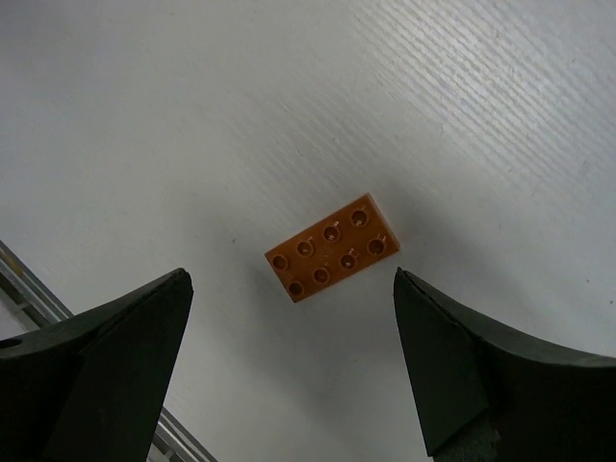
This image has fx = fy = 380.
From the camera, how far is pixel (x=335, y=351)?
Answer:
21.4 centimetres
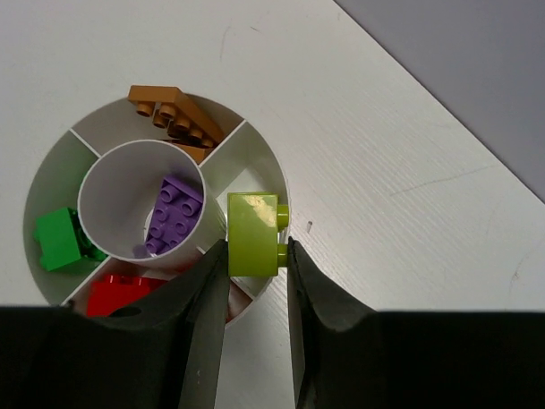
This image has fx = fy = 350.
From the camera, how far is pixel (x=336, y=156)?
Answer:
30.6 centimetres
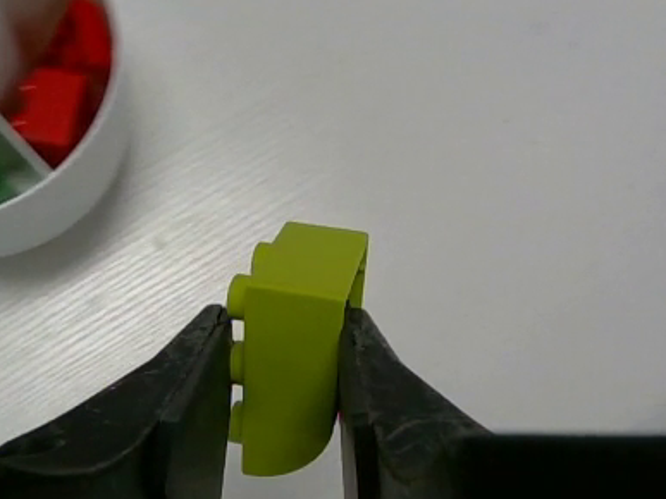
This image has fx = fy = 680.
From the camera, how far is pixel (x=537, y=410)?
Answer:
37.9 centimetres
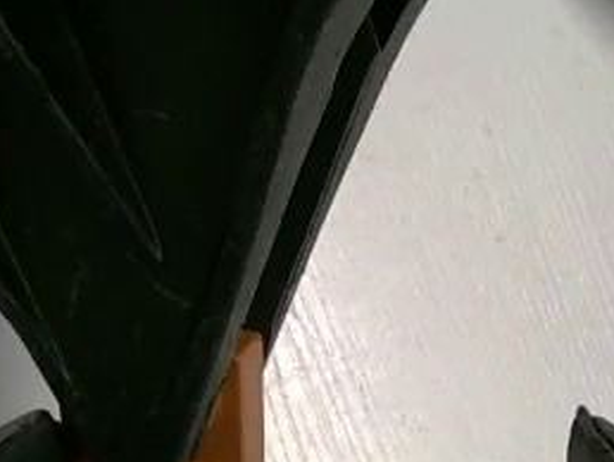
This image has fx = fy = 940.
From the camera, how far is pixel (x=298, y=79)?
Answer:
10.0 centimetres
